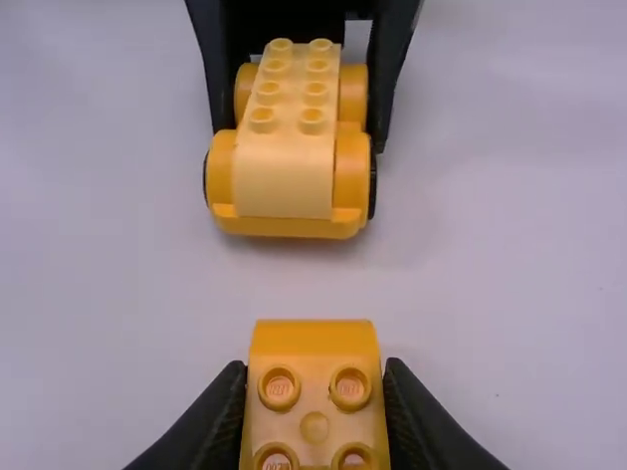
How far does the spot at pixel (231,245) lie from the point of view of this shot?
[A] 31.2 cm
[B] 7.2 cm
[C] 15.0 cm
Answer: C
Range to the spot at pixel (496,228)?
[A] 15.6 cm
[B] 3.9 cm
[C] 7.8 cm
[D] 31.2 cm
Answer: A
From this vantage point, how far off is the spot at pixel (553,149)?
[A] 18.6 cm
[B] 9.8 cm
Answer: A
